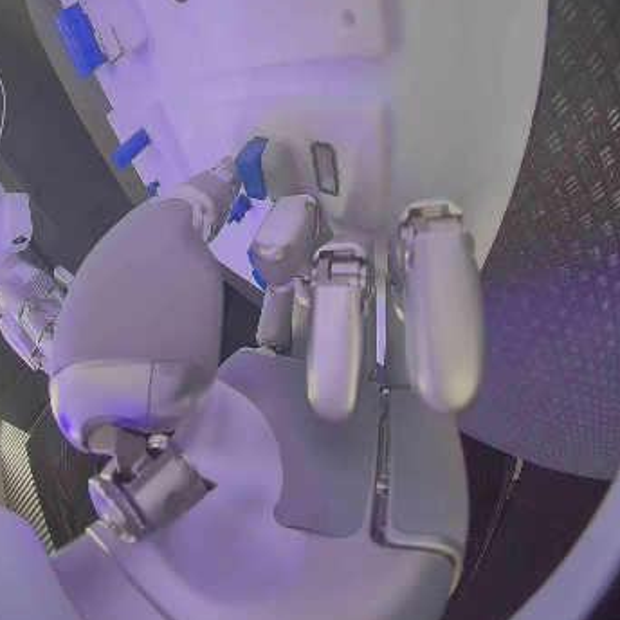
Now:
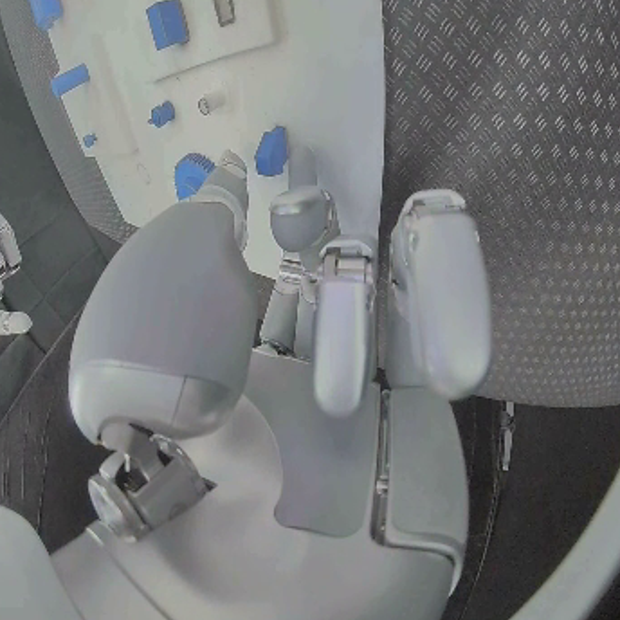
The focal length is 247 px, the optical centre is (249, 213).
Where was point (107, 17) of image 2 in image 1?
[168, 95]
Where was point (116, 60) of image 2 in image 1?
[183, 138]
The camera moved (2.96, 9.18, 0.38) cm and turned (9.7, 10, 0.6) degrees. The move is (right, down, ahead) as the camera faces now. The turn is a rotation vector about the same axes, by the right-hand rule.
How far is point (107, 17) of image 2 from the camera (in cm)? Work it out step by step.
Match in image 1: (168, 95)
Lens distortion: too large to triangulate
Estimated depth: about 16.3 cm
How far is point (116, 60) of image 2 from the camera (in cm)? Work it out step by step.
Match in image 1: (183, 138)
Lens distortion: too large to triangulate
Estimated depth: about 18.2 cm
